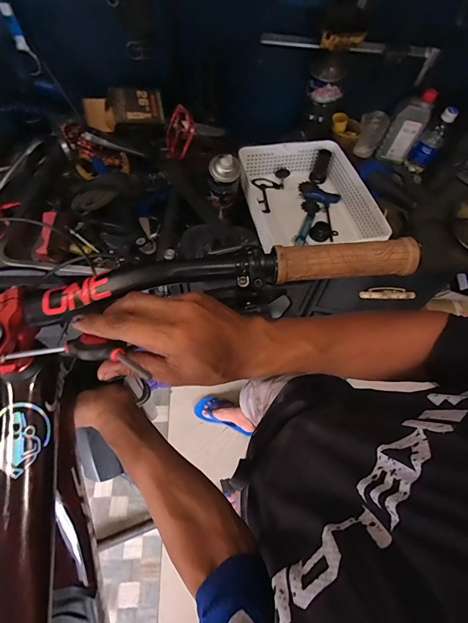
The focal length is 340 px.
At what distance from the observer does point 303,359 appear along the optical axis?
31.8 cm

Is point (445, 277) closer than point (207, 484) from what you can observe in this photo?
No

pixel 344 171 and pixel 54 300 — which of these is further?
pixel 344 171

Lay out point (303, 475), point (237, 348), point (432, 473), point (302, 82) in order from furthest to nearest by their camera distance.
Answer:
1. point (302, 82)
2. point (303, 475)
3. point (237, 348)
4. point (432, 473)

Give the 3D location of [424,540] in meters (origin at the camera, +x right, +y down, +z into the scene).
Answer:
(0.106, 0.127, 0.186)

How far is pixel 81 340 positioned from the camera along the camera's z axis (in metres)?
0.284

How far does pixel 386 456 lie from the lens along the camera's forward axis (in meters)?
0.246

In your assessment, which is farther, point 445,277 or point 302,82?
point 445,277

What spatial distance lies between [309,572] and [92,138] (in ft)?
2.735

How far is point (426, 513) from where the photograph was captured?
0.633ft

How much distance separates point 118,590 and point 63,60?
5.115ft

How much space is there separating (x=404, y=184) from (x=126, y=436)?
0.886m

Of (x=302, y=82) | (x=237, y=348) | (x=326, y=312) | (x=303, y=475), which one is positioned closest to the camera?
(x=237, y=348)

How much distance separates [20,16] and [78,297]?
0.719 metres

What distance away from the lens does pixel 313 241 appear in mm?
733

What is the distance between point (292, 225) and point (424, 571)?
2.180 feet

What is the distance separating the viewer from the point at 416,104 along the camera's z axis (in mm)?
788

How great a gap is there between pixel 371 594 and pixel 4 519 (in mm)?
306

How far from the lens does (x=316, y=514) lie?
0.280m

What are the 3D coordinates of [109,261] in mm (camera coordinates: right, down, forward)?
(-241, -97, 649)

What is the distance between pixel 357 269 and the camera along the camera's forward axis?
0.311m

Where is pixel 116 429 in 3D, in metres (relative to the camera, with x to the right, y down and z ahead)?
(-0.150, 0.150, 0.427)

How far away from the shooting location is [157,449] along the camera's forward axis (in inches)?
16.87
